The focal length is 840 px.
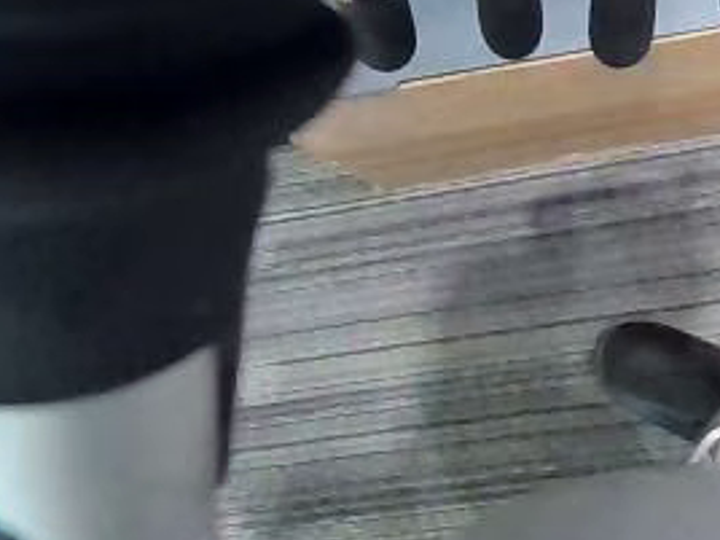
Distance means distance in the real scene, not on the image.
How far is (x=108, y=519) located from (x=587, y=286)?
558mm

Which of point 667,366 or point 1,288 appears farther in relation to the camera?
point 667,366

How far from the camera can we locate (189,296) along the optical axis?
0.262 feet

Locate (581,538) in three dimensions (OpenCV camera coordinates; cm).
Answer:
(4.8, 5.8, 18.4)

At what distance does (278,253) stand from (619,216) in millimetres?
272

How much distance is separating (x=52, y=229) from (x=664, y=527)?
0.584ft

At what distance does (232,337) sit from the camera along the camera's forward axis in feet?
0.311

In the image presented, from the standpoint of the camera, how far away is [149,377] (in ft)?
0.276

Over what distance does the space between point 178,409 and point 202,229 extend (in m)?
0.026

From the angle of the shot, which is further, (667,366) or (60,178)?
(667,366)

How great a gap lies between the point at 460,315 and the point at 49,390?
22.52 inches

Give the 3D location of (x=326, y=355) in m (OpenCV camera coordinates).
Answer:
(-0.024, 0.065, 0.668)

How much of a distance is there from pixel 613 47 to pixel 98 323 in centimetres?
20.0

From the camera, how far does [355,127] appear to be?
52.4 cm

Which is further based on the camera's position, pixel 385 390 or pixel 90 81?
pixel 385 390

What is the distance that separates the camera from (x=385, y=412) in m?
0.646

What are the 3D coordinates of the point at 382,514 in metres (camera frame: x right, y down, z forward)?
(0.019, 0.177, 0.637)

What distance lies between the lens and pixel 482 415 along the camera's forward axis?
2.045ft

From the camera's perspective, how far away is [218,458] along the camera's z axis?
10.6 centimetres

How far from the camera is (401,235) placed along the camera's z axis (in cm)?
66.2

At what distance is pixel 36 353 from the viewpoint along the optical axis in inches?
2.83
